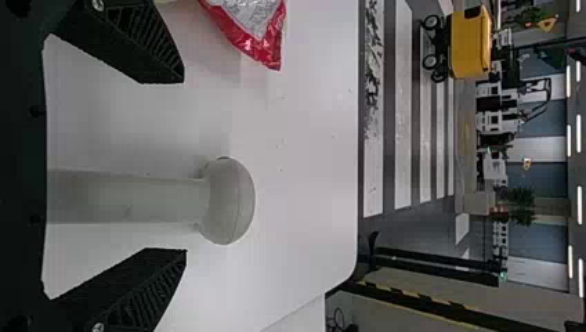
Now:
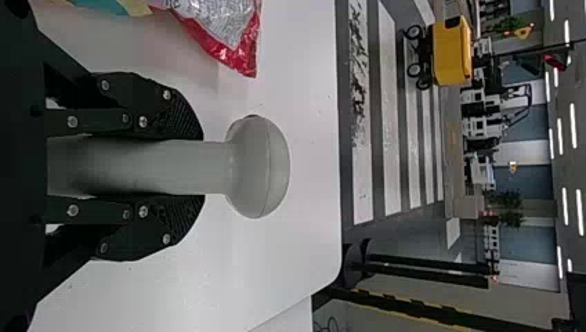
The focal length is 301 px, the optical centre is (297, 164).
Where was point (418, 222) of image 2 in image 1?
[426, 216]
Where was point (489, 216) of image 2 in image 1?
[500, 213]
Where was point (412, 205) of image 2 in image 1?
[422, 199]
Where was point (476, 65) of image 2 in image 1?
[494, 58]
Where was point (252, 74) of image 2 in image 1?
[276, 66]
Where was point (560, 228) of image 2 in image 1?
[573, 228]
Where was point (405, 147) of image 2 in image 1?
[417, 140]
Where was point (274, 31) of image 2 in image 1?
[297, 20]
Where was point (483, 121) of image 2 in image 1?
[498, 115]
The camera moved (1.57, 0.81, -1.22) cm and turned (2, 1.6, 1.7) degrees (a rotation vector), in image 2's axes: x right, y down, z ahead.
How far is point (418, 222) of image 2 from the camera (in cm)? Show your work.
Match in image 1: (426, 216)
Lens distortion: small
Without the rotation = (426, 216) rotated by (-2, -1.6, -1.7) degrees = (419, 223)
Parallax in x = 419 − 418 = 1 px, too small to triangulate
Depth ≈ 403.3 cm
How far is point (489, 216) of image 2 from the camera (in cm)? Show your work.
Match in image 1: (500, 213)
Lens distortion: small
Without the rotation = (500, 213) rotated by (-2, -1.6, -1.7) degrees = (491, 217)
Parallax in x = 491 − 489 = 2 px, too small to triangulate
Depth ≈ 1167.2 cm
